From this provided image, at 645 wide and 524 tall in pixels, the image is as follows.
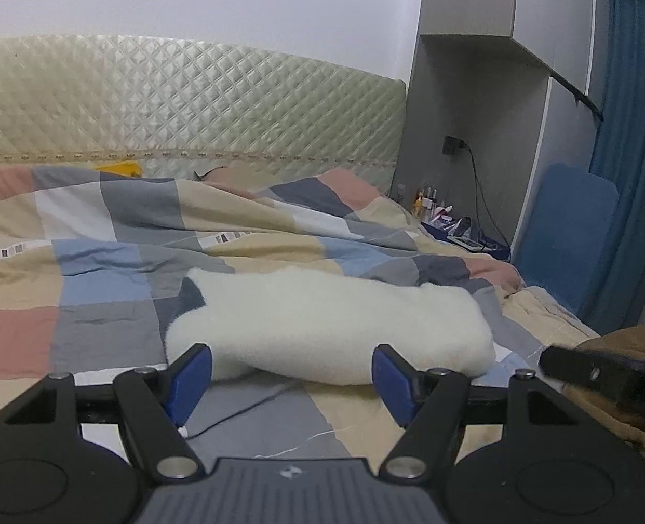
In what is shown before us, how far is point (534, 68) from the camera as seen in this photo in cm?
133.3

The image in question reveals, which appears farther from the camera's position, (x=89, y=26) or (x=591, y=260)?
(x=591, y=260)

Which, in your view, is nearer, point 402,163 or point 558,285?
point 558,285

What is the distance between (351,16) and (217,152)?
2.639ft

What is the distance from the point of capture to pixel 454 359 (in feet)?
1.624

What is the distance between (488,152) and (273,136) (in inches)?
39.72

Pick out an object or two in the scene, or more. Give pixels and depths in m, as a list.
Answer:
- folded fleece [330, 323]: 0.477 m
- quilt [2, 330]: 0.425 m

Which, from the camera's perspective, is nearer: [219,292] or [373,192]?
[219,292]

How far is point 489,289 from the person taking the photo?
0.802m

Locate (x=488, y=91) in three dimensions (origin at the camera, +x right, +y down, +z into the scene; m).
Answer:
(0.787, -0.788, 1.566)

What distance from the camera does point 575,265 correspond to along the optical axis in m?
1.329

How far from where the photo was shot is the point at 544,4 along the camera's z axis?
42.88 inches

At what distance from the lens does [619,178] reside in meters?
1.704

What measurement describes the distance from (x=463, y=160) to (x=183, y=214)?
1418 mm

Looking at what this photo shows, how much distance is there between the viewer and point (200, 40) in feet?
3.383

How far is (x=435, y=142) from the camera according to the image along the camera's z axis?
1703 millimetres

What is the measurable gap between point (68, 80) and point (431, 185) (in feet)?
5.179

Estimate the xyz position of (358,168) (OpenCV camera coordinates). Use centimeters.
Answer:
(14.1, -36.3, 148.1)
